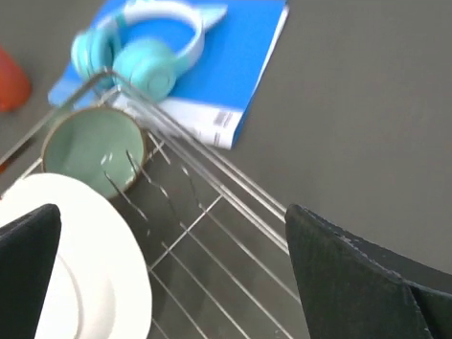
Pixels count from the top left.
Which of the two, the plate seen at (100,253) or the mint green bowl seen at (91,141), is closer to the gripper's fingertips right now?
the plate
Which direction on screen, down or up, brings the plate seen at (100,253) to the blue book?
up
Which is it for the blue book to reach the plate seen at (100,253): farther from the camera, or closer to it?
closer
Which horizontal way, in image terms, does the blue book need to be moved to align with the gripper?
left
